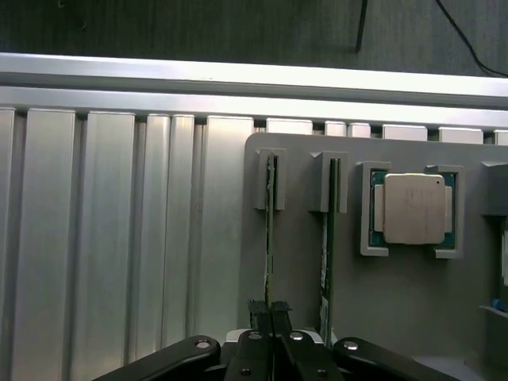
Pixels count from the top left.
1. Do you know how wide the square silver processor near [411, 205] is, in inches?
Looks like 1.7 inches.
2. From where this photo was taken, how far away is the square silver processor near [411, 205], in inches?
I'd estimate 7.5 inches.
